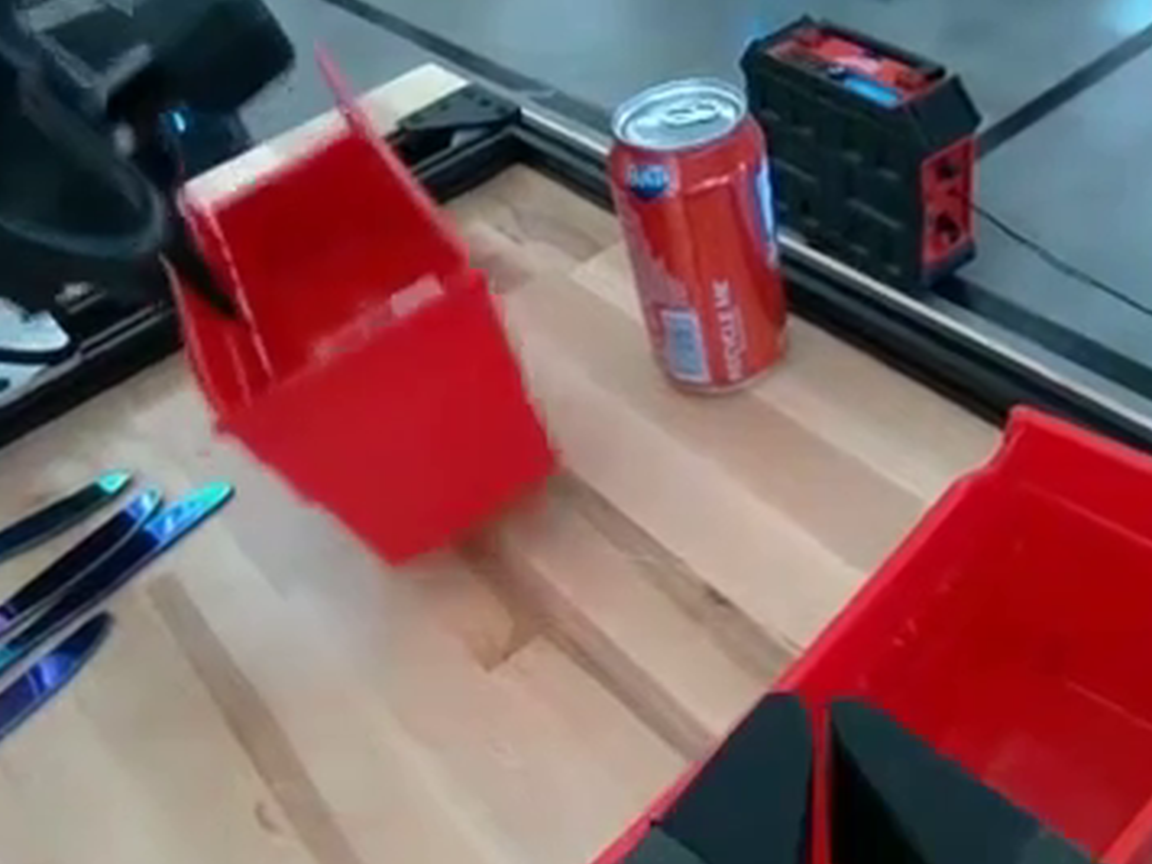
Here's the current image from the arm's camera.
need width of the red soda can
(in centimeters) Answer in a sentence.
I'd say 6 centimeters.

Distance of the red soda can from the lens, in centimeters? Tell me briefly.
41 centimeters.

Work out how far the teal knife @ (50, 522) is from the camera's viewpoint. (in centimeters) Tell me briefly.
Close to 50 centimeters.

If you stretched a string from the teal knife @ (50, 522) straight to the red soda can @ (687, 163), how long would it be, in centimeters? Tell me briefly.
Somewhere around 35 centimeters.

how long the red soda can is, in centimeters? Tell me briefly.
13 centimeters, roughly.

